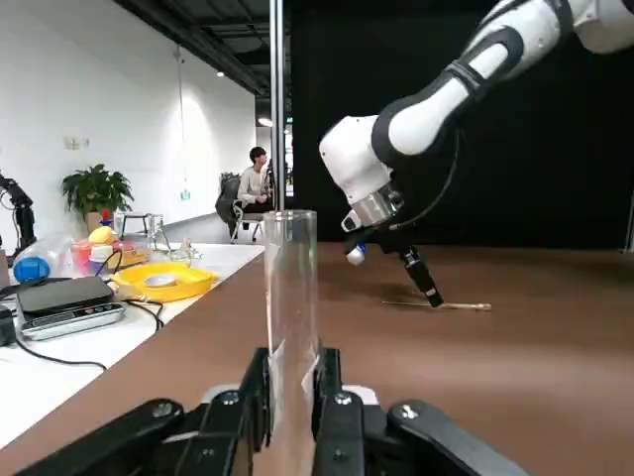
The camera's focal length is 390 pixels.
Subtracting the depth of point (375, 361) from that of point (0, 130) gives 2906 mm.
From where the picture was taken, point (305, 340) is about 131 mm away.
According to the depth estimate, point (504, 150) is 1232 mm from the camera.
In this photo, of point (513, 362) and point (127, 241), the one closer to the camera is point (513, 362).
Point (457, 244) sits 1313 mm from the camera.
